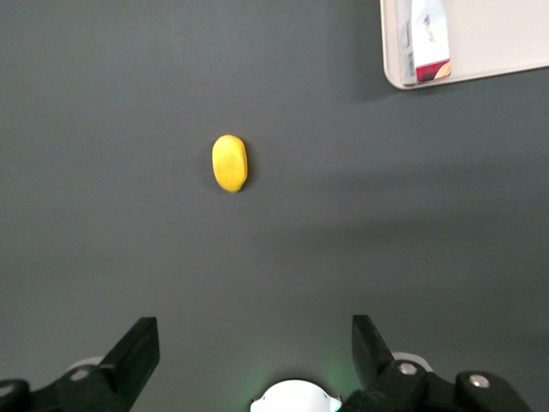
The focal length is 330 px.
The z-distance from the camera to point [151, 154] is 534mm.
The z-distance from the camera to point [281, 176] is 534mm.
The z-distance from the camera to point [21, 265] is 611mm.
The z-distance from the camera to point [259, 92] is 493mm.
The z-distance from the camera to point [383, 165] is 518mm.
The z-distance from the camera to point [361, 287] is 592mm.
